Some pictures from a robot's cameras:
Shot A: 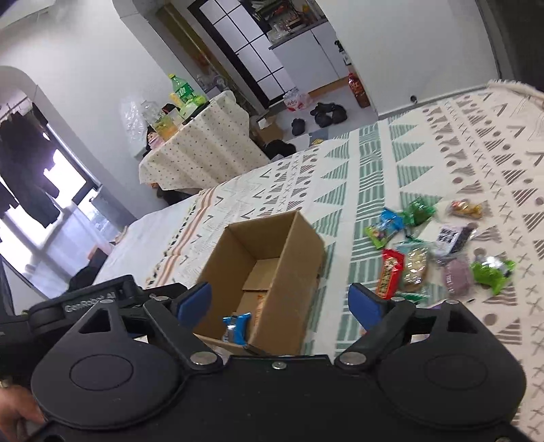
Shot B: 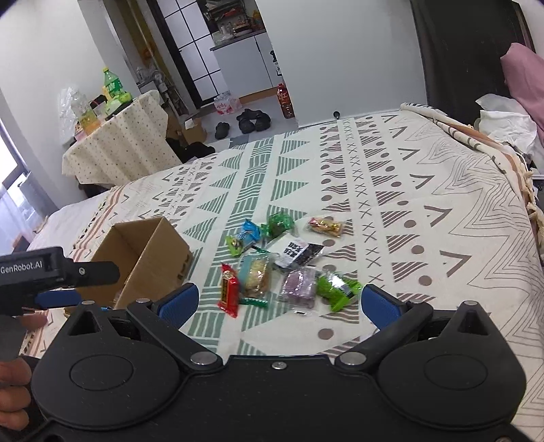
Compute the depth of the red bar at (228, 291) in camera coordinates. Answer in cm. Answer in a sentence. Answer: The camera sees the red bar at (228, 291) at a depth of 30.4 cm.
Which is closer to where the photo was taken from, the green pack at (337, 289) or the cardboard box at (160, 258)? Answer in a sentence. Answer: The green pack at (337, 289) and the cardboard box at (160, 258) differ in depth, and the closer of them is the green pack.
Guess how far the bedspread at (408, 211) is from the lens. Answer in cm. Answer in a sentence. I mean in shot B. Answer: The distance from the camera to the bedspread at (408, 211) is 33.5 cm.
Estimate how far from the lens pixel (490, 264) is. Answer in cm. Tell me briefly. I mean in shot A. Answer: The z-distance from the camera to pixel (490, 264) is 20.0 cm.
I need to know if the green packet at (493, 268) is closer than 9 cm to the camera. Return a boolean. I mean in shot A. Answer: false
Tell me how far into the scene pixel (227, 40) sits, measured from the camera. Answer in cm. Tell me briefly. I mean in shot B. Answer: Pixel (227, 40) sits 214.5 cm from the camera.
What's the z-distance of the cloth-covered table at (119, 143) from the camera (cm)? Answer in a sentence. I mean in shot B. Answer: The camera sees the cloth-covered table at (119, 143) at a depth of 87.0 cm.
